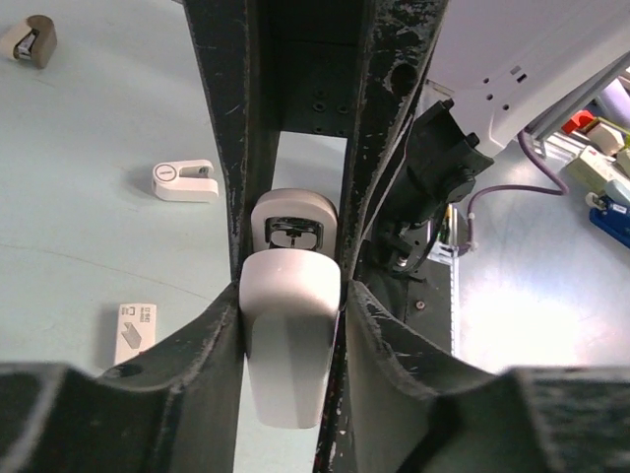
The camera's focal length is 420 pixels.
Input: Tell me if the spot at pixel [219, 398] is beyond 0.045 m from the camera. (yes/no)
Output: yes
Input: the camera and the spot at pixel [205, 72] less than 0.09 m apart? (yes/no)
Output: no
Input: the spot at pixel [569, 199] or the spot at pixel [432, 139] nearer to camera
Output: the spot at pixel [432, 139]
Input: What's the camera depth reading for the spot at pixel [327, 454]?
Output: 0.365 m
